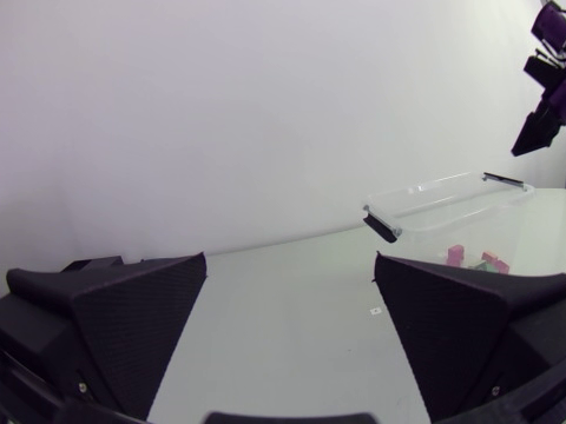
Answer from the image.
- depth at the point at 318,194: 75.3 centimeters.
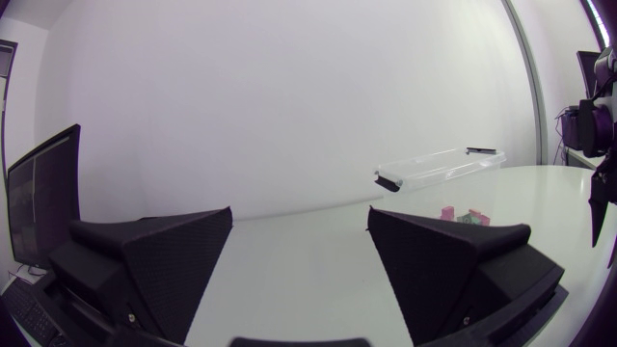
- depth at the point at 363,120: 76.4 centimeters.
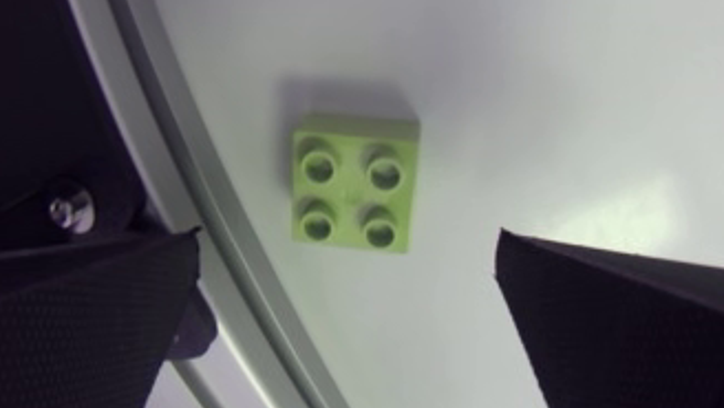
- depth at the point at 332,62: 13.2 centimeters.
